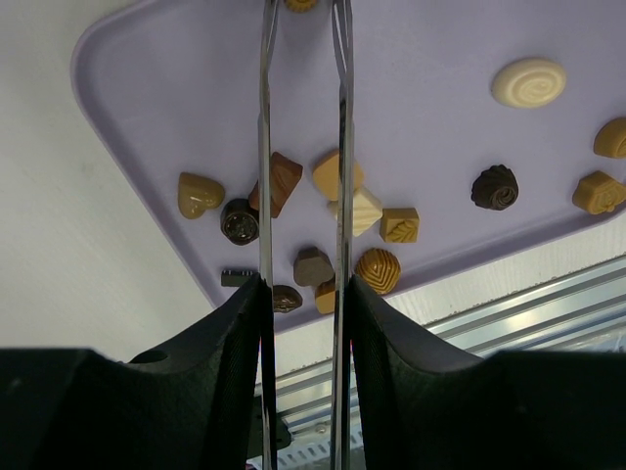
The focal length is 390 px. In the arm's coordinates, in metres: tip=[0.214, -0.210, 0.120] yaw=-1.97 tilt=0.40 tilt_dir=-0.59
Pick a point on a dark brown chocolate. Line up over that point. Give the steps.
Dark brown chocolate: pixel (494, 190)
Where the gripper would land: (294, 195)
Offset right in the image ≈ 0.126 m
Offset up in the image ≈ 0.000 m
Image right, in the arm's axes = (cos(yaw), sin(yaw)) = (cos(-1.97), sin(-1.97)) = (-0.389, -0.921)
Image up, in the arm's axes = (-sin(yaw), cos(yaw)) = (0.921, -0.389)
Move = offset right × image right + offset up × image up = 0.126 × (-0.389, -0.921) + 0.000 × (0.921, -0.389) = (-0.049, -0.116) m
Goal = tip + move = (0.214, -0.210) + (-0.049, -0.116) = (0.165, -0.326) m
Length of the move = √((-0.049)² + (-0.116)²) = 0.126 m
Lined up already (within 0.02 m)? 0.126 ≥ 0.02, so no
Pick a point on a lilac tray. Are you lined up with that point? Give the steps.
Lilac tray: pixel (166, 69)
Where the gripper would land: (294, 195)
Offset right in the image ≈ -0.066 m
Offset up in the image ≈ 0.070 m
Image right, in the arm's axes = (cos(yaw), sin(yaw)) = (cos(-1.97), sin(-1.97)) = (-0.389, -0.921)
Image up, in the arm's axes = (-sin(yaw), cos(yaw)) = (0.921, -0.389)
Move = offset right × image right + offset up × image up = -0.066 × (-0.389, -0.921) + 0.070 × (0.921, -0.389) = (0.090, 0.034) m
Goal = tip + move = (0.214, -0.210) + (0.090, 0.034) = (0.304, -0.176) m
Length of the move = √(0.090² + 0.034²) = 0.096 m
Lined up (within 0.02 m)? 0.096 ≥ 0.02, so no
